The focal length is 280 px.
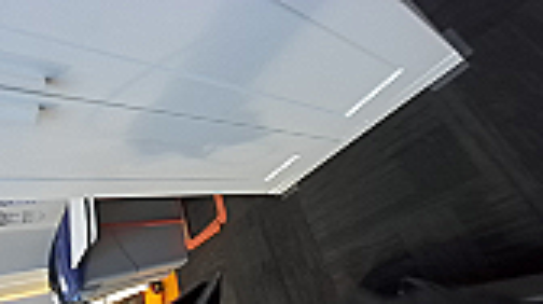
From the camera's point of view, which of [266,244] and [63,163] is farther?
[266,244]

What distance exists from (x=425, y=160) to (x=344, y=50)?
1.504 ft

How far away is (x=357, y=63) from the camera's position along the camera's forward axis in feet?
2.034

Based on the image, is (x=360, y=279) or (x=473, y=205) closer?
(x=473, y=205)

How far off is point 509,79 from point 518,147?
0.169 meters

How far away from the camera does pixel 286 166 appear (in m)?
0.987

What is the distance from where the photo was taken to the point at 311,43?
529 millimetres

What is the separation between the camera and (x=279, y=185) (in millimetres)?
1147

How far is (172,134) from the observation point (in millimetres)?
644

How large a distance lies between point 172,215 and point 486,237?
1.592m

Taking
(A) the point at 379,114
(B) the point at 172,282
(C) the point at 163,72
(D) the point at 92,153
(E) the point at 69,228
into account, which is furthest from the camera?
(B) the point at 172,282

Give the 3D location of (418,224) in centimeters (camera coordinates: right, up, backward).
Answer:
(45.3, -20.6, -82.3)

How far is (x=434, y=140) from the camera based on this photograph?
807 mm

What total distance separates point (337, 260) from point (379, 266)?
0.157 meters

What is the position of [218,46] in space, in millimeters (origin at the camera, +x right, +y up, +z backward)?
(-77, 181, -474)

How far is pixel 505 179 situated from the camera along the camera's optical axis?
683 mm

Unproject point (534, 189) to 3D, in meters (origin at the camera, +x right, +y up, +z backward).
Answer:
(0.623, -0.080, -0.642)

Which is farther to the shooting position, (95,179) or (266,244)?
(266,244)

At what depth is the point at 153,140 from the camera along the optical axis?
2.098ft

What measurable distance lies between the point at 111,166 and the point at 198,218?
1163mm

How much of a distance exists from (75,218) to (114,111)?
975mm

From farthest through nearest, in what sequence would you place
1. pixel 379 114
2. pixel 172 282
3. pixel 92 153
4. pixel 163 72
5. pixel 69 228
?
pixel 172 282 > pixel 69 228 > pixel 379 114 > pixel 92 153 > pixel 163 72

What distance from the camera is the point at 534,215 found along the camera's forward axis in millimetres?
639
